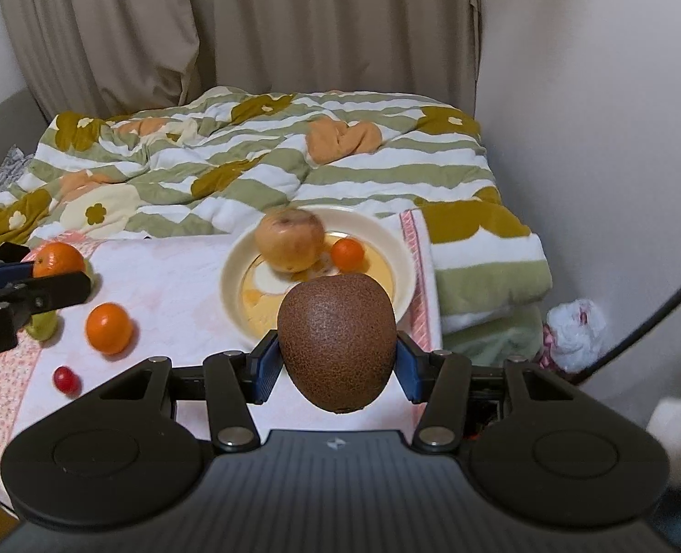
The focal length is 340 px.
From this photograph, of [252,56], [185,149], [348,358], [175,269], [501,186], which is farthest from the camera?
[252,56]

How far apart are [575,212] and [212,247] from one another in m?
0.76

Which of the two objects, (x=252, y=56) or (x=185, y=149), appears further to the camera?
(x=252, y=56)

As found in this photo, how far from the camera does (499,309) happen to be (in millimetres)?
519

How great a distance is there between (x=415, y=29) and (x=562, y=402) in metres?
1.48

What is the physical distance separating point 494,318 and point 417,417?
34.6 cm

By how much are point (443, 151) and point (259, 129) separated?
22.74 inches

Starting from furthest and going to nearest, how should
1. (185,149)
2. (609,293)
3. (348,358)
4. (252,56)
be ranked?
(252,56) > (185,149) > (609,293) > (348,358)

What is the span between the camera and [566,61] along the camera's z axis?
54.9 centimetres

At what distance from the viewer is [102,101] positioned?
1.18m

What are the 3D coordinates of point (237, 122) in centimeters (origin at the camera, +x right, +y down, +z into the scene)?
(-36.6, -54.1, 108.7)

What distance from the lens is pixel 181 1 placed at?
872 mm

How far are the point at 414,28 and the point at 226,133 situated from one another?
0.86 meters

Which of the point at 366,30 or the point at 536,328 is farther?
the point at 366,30

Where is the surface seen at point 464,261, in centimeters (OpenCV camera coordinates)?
(19.7, -2.2, 52.2)

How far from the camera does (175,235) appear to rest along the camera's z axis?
2.153ft

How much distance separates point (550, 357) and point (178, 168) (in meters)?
1.07

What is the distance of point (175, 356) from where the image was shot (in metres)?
0.32

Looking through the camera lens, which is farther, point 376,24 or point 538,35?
point 376,24

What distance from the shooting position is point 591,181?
576mm

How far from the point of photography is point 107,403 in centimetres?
6.0

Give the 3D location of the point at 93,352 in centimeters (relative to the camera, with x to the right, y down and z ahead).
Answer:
(-28.6, 9.4, 31.7)

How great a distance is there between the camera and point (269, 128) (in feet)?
3.29
